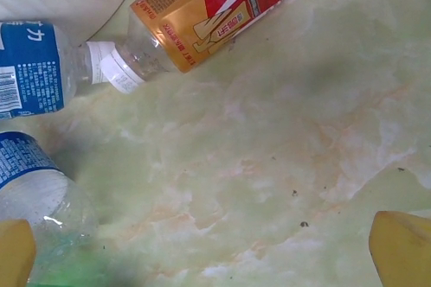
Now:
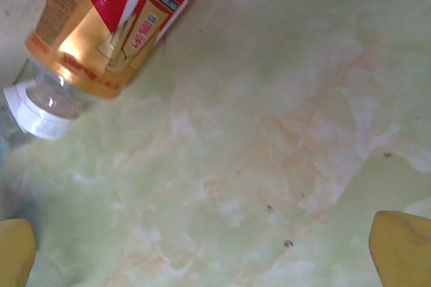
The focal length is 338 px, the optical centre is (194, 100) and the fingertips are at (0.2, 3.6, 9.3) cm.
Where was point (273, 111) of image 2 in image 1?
[315, 116]
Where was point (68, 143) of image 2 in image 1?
[123, 104]
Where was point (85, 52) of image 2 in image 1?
[183, 26]
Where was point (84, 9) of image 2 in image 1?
out of view
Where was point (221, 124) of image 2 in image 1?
[267, 116]
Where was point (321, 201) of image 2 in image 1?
[339, 195]
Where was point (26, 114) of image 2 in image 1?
[110, 65]
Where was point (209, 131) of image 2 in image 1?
[256, 120]
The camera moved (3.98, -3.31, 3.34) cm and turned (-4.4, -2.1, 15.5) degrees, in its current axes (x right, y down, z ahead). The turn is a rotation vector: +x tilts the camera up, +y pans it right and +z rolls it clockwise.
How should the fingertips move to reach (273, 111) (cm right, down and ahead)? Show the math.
Match in image 1: (315, 116)
Lens distortion: small
With the camera's turn undone = (315, 116) rotated by (4.4, 2.1, -15.5) degrees = (326, 55)
Shift in y = 55 − 111 = -56 px
Pixels from centre = 55 − 100 = -45 px
Depth = (focal length × move down − pixels from centre × move ahead) ÷ shift = (338 × (-3.31) − (-45) × 3.34) ÷ (-56) = (-1118.78 − (-150.3)) ÷ (-56) = -968.48 ÷ (-56) = 17.3 cm
Right of the camera = (x − centre x) × depth ÷ focal length = (273 − 194) × 17.3 ÷ 338 = 4.0 cm
Down from the camera = (y − centre y) × depth ÷ focal length = (111 − 100) × 17.3 ÷ 338 = 0.6 cm
Offset = (right, down, depth) − fingertips = (4.0, 0.6, 17.3) − (0.2, 3.6, 9.3) = (3.8, -3.0, 8.0) cm
Between the fingers? no
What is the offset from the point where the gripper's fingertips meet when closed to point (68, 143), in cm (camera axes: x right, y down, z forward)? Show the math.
Match in image 1: (123, 104)
Lens distortion: small
With the camera's turn undone = (123, 104) rotated by (4.4, 2.1, -15.5) degrees = (136, 95)
Shift in x = 136 − 68 = 68 px
Pixels from centre = 136 − 194 = -58 px
Depth = (focal length × move right − pixels from centre × move ahead) ÷ shift = (338 × 3.98 − (-58) × 3.34) ÷ 68 = (1345.24 − (-193.72)) ÷ 68 = 1538.96 ÷ 68 = 22.6 cm
Right of the camera = (x − centre x) × depth ÷ focal length = (68 − 194) × 22.6 ÷ 338 = -8.4 cm
Down from the camera = (y − centre y) × depth ÷ focal length = (143 − 100) × 22.6 ÷ 338 = 2.9 cm
Offset = (right, down, depth) − fingertips = (-8.4, 2.9, 22.6) − (0.2, 3.6, 9.3) = (-8.6, -0.7, 13.3) cm
Between the fingers? no
